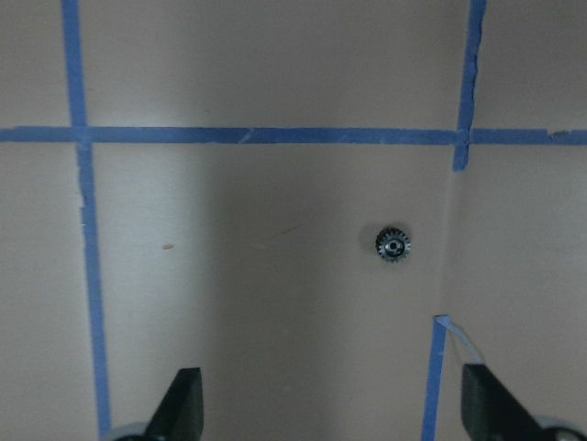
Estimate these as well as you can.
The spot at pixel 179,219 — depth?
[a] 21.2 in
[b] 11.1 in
b
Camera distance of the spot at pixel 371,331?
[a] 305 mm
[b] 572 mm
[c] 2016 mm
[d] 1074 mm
a
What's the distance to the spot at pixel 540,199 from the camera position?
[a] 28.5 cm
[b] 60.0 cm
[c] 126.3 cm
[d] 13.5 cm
a
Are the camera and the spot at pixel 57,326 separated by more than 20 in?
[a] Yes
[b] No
b
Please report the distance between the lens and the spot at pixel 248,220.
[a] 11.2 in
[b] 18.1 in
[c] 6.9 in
a
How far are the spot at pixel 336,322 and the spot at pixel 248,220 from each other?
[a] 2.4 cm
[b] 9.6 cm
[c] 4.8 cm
b
